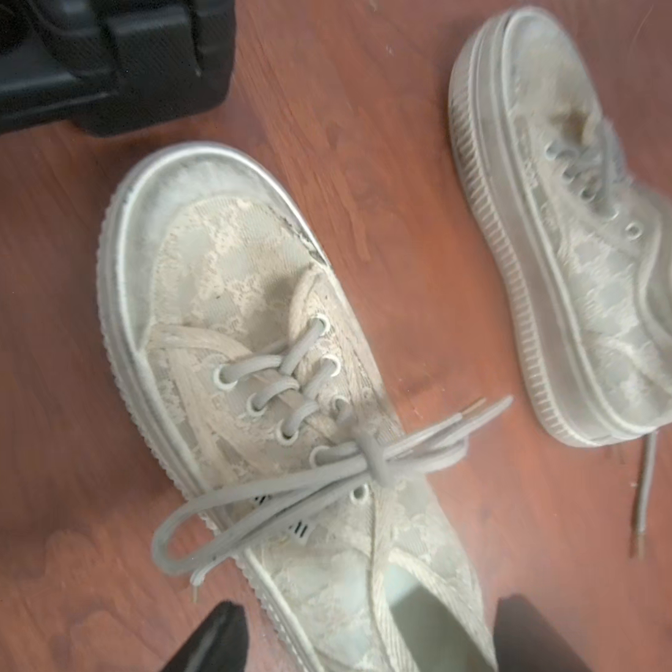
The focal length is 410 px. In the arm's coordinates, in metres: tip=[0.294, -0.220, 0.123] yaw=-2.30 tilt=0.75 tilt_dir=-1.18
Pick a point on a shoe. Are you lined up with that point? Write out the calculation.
Shoe: pixel (243, 365)
Spot straight below the gripper: (320, 564)
Gap right in the picture ≈ -0.028 m
Gap up in the picture ≈ 0.065 m
Picture right, in the arm's axes = (cos(yaw), sin(yaw)) = (cos(-2.30), sin(-2.30)) = (-0.666, -0.746)
Picture up, in the arm's axes = (-sin(yaw), cos(yaw)) = (0.746, -0.666)
Move = gap right * picture right + gap up * picture up = -0.028 * (-0.666, -0.746) + 0.065 * (0.746, -0.666) = (0.067, -0.022) m
Goal = tip + move = (0.294, -0.220) + (0.067, -0.022) = (0.361, -0.242) m
Distance to move = sqrt(0.067^2 + (-0.022)^2) = 0.071 m
Lined up (within 0.02 m)? 0.071 >= 0.02, so no
